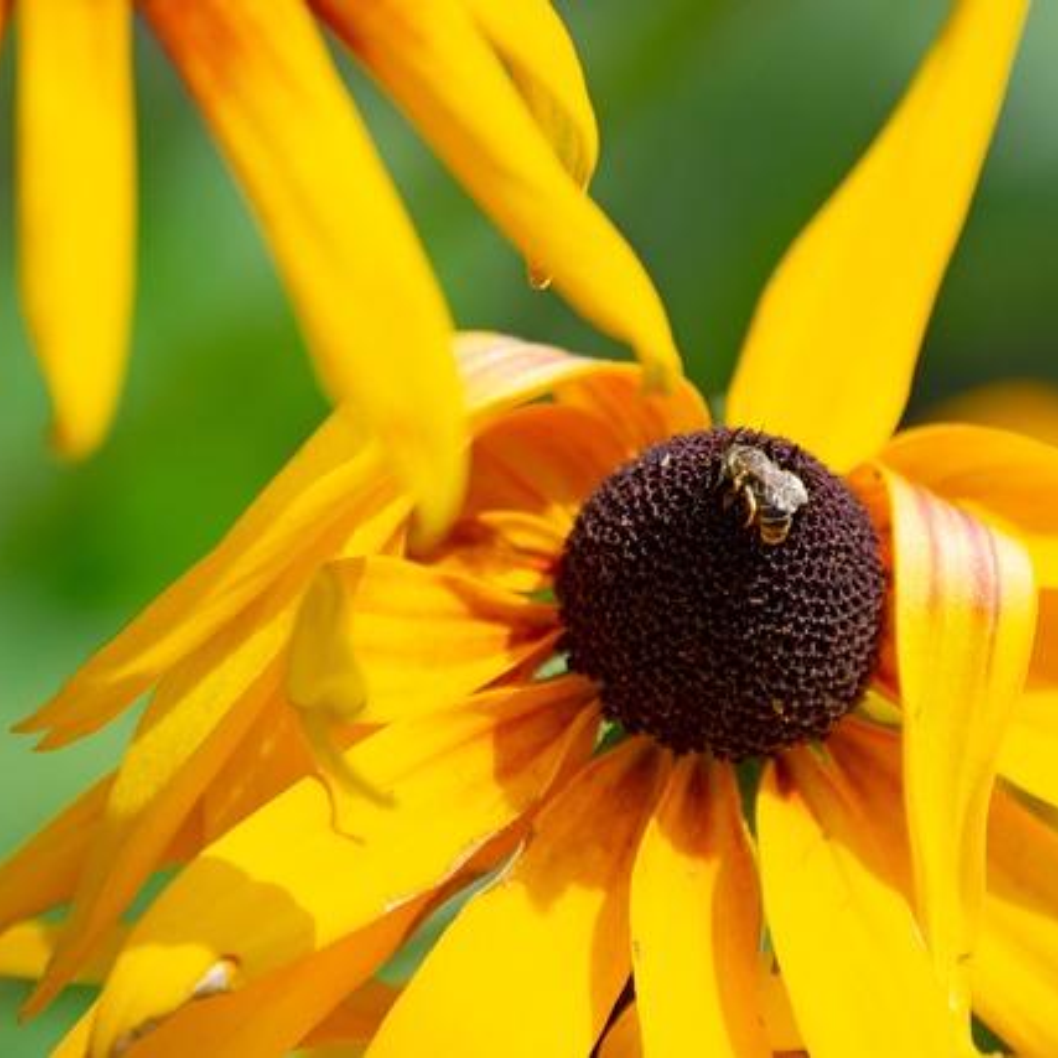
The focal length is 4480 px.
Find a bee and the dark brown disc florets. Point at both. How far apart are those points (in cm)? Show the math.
Bee: pixel (761, 489), depth ≈ 23.6 cm
Dark brown disc florets: pixel (724, 595), depth ≈ 24.1 cm
Offset in the image plane ≈ 0.6 cm
Depth offset = 24.1 - 23.6 = 0.5 cm
Distance = √(offset in the image plane² + depth offset²) = √(0.6² + 0.5²) = 0.8 cm
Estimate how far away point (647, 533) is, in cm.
24.2
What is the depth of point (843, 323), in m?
0.255
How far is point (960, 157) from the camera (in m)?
0.249
